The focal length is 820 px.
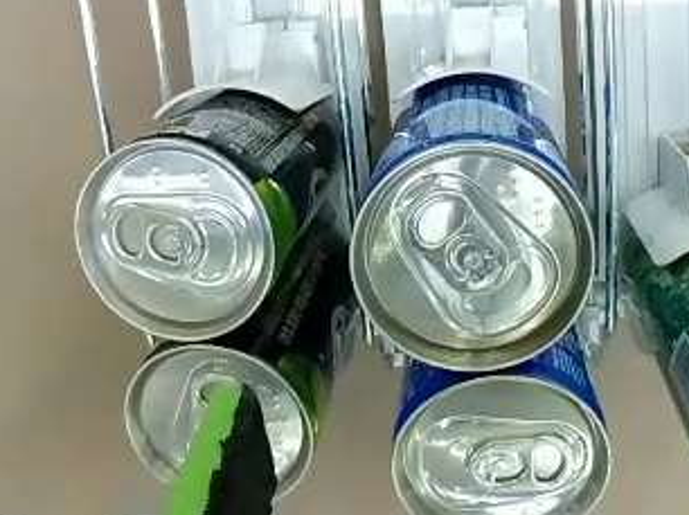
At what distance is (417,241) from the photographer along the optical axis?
0.557 feet

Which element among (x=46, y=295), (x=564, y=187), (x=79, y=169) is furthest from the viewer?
(x=46, y=295)

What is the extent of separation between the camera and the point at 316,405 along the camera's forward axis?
21.9 cm

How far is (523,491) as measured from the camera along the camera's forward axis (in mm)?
186

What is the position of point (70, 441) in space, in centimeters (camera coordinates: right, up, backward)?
(-13.6, -9.3, -38.4)

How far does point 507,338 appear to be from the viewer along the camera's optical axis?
0.17 meters

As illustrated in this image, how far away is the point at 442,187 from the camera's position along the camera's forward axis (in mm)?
166

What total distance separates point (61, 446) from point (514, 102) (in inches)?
11.35

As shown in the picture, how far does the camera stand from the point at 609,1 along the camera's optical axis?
0.27 meters

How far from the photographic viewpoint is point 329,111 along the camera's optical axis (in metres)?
0.28

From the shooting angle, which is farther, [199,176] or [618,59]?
[618,59]

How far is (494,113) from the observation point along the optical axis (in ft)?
0.62

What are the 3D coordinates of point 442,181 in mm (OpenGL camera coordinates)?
(20, 16, -166)

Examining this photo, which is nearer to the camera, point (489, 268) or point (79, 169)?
point (489, 268)

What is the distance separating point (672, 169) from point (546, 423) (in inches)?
5.24

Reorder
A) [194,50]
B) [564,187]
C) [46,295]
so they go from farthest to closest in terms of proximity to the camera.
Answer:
[46,295] → [194,50] → [564,187]

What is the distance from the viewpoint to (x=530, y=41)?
279mm

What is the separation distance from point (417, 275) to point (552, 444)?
0.05 meters

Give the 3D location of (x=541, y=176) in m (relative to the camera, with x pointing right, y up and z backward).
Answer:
(0.040, 0.016, -0.164)

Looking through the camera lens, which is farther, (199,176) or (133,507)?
(133,507)

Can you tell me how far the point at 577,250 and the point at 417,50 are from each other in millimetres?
141

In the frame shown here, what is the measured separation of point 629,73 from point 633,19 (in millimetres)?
20
